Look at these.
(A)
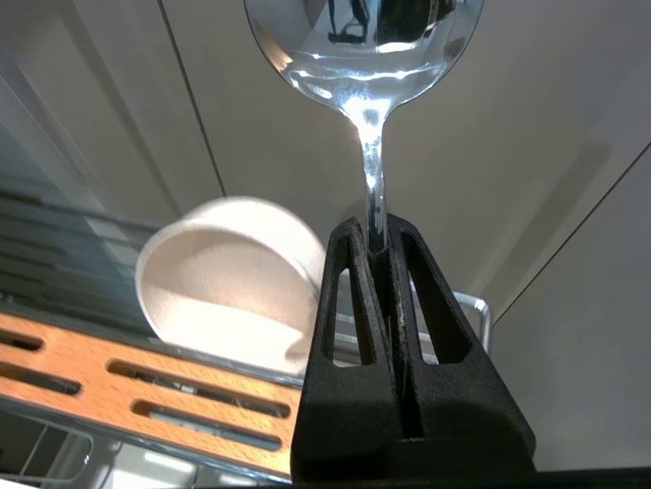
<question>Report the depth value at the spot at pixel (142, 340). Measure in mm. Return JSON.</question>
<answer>{"answer_mm": 291}</answer>
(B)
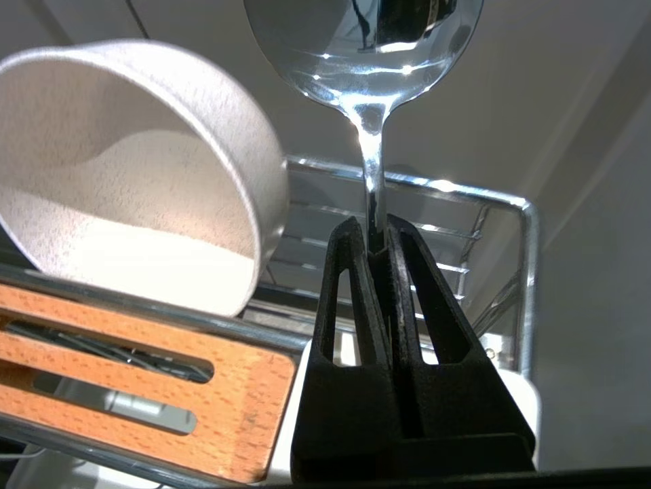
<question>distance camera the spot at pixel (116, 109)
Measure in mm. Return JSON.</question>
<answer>{"answer_mm": 190}</answer>
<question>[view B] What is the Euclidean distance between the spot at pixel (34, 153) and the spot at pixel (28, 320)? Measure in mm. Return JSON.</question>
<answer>{"answer_mm": 72}</answer>
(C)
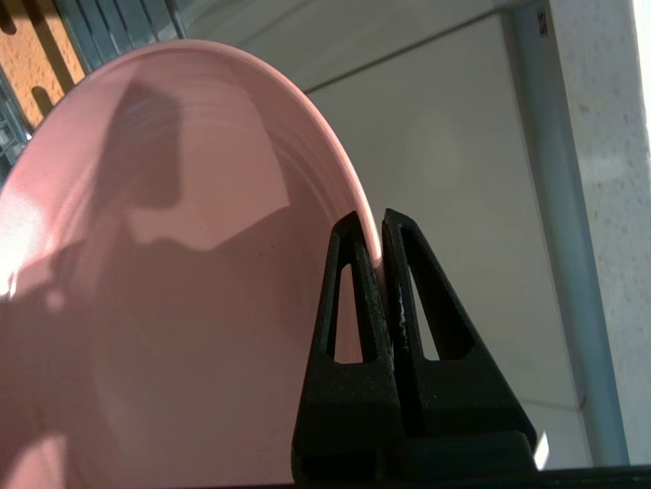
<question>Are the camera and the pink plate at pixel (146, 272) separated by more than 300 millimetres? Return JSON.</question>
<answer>{"answer": false}</answer>
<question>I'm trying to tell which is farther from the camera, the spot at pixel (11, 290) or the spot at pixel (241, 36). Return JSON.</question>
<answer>{"answer": "spot at pixel (241, 36)"}</answer>
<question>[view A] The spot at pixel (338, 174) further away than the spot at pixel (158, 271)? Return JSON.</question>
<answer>{"answer": true}</answer>
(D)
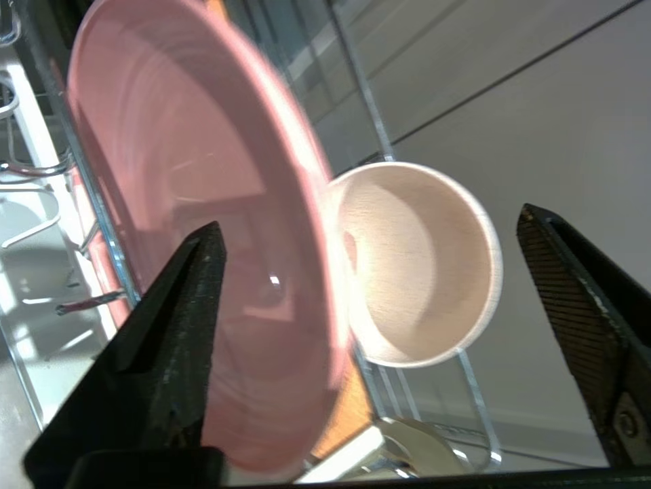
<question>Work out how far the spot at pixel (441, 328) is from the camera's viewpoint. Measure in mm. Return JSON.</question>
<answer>{"answer_mm": 260}</answer>
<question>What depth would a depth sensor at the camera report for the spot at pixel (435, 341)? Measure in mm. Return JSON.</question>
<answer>{"answer_mm": 258}</answer>
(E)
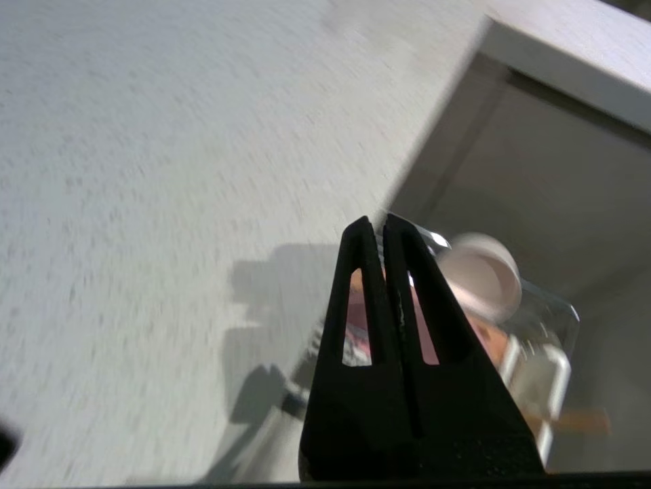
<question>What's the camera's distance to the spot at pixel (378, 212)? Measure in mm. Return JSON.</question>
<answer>{"answer_mm": 306}</answer>
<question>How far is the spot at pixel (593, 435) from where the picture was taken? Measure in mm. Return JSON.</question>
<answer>{"answer_mm": 509}</answer>
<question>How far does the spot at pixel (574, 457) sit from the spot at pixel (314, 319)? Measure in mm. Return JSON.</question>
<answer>{"answer_mm": 453}</answer>
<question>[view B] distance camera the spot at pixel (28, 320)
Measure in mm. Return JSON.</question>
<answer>{"answer_mm": 194}</answer>
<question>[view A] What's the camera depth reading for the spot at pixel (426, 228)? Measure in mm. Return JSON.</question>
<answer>{"answer_mm": 407}</answer>
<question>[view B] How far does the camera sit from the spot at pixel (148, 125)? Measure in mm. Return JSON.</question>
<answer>{"answer_mm": 200}</answer>
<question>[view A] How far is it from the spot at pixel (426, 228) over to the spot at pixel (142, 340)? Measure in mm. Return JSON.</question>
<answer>{"answer_mm": 255}</answer>
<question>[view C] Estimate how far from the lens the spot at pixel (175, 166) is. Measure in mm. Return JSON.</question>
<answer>{"answer_mm": 183}</answer>
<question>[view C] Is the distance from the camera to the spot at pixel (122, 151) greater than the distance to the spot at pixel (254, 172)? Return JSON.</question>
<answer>{"answer": true}</answer>
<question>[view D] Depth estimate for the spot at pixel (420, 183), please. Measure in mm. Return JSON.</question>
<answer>{"answer_mm": 260}</answer>
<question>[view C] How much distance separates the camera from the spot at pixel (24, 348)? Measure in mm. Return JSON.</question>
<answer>{"answer_mm": 197}</answer>
